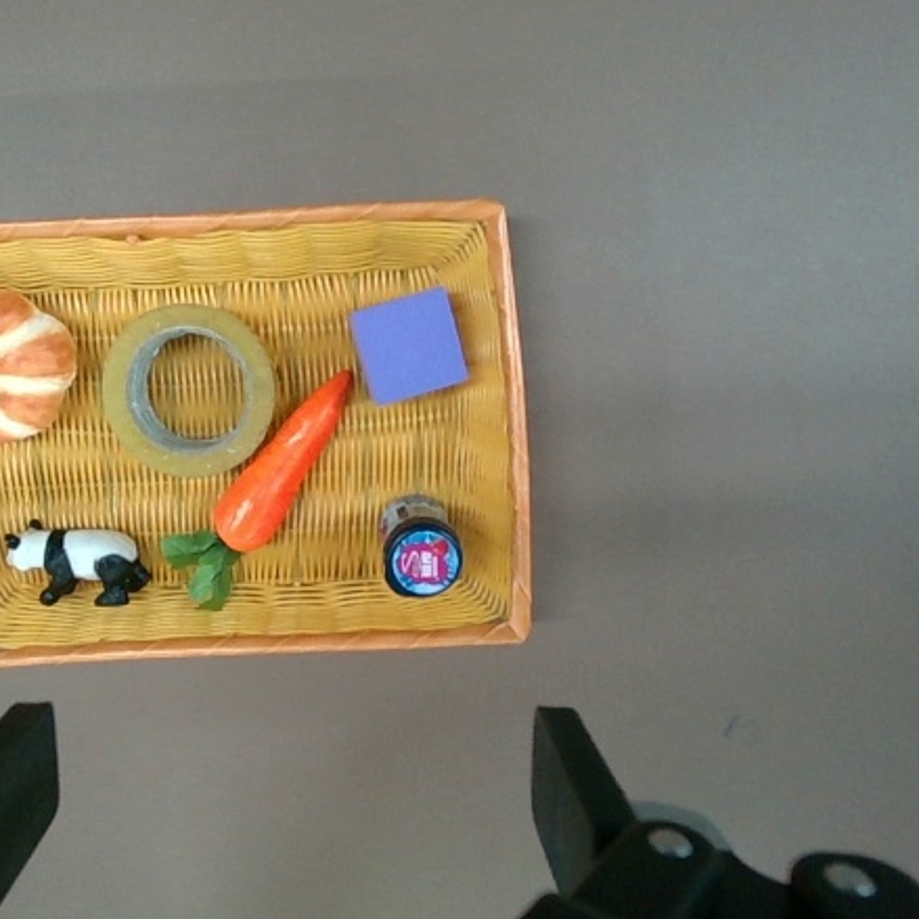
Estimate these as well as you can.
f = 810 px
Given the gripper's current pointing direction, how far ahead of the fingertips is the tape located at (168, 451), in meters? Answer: 0.364
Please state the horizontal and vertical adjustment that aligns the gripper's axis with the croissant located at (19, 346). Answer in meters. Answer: 0.197 left / 0.096 up
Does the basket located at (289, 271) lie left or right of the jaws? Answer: left
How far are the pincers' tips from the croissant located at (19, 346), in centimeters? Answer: 42.0
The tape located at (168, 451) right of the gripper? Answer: no
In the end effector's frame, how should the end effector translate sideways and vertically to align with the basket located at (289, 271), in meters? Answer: 0.028 left / 0.148 up
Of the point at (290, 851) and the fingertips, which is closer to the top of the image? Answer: the fingertips
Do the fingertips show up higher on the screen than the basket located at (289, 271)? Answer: no
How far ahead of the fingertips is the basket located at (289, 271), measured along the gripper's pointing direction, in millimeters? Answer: 399
